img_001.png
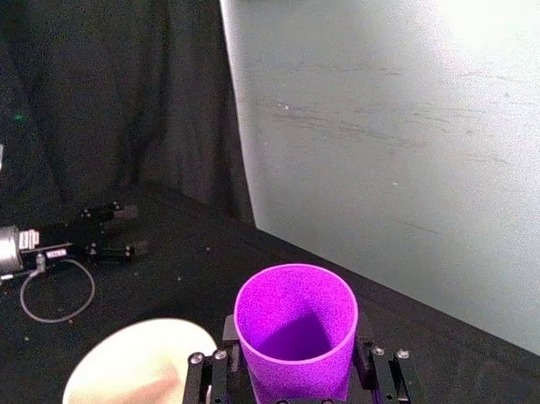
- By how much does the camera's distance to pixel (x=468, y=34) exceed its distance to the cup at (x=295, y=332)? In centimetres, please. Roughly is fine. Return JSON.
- {"value_cm": 42}
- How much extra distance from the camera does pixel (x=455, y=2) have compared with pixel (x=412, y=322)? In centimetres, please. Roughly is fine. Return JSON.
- {"value_cm": 13}
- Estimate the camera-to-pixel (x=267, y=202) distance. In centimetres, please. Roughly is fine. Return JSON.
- {"value_cm": 113}
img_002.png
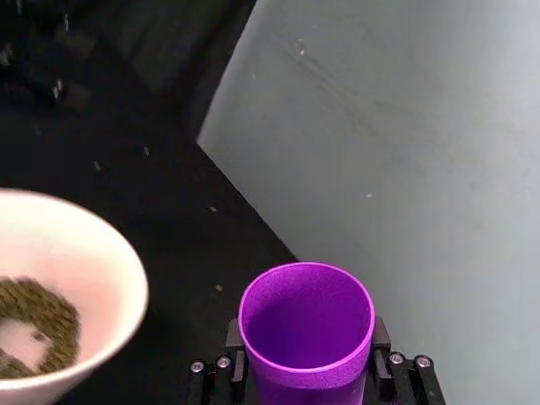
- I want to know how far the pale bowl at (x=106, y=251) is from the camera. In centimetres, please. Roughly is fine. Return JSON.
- {"value_cm": 27}
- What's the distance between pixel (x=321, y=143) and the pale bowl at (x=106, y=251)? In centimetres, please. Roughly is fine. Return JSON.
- {"value_cm": 62}
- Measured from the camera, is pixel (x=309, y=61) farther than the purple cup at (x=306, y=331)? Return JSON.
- {"value": true}
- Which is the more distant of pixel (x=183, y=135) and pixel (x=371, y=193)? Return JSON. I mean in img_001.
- {"value": "pixel (x=183, y=135)"}
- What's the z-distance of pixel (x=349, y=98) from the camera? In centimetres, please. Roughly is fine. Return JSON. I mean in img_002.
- {"value_cm": 77}
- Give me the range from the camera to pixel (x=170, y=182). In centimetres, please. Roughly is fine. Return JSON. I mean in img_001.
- {"value_cm": 104}
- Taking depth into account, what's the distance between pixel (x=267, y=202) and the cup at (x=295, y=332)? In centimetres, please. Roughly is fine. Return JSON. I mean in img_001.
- {"value_cm": 96}
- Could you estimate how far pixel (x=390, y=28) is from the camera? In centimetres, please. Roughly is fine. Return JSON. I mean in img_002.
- {"value_cm": 71}
